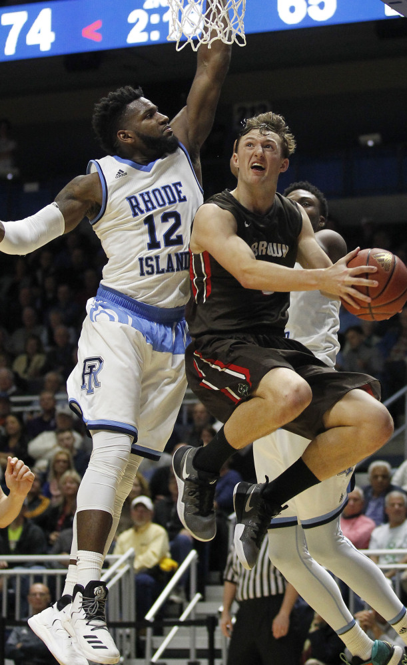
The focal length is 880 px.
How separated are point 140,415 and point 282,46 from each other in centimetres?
920

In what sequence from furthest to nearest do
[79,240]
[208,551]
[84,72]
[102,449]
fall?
[79,240] → [84,72] → [208,551] → [102,449]

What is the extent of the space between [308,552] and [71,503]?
5137 mm

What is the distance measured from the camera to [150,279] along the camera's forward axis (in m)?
4.89

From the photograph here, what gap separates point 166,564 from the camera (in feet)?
29.3

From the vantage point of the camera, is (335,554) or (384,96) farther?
(384,96)

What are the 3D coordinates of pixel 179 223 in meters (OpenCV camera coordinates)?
(-0.13, -0.62, 4.98)

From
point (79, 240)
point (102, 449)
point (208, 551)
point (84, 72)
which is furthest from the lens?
point (79, 240)

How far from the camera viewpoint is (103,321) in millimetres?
4797

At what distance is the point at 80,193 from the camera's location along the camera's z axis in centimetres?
486

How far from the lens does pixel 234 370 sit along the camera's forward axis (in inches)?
174

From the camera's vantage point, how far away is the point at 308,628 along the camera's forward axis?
7.55 meters

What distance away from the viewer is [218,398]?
4.60 meters

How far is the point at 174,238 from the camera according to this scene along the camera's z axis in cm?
495

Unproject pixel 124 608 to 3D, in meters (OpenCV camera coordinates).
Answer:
(-0.75, 2.64, 8.43)

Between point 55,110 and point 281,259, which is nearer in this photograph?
point 281,259

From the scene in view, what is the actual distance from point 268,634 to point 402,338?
588 cm

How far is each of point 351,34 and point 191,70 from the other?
7.84 ft

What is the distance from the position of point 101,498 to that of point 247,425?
0.81 meters

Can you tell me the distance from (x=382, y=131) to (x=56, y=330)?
718 centimetres

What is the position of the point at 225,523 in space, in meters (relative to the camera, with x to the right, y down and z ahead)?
(0.23, 1.98, 9.16)

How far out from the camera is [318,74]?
45.8 ft

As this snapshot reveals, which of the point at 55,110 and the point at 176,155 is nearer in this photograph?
the point at 176,155
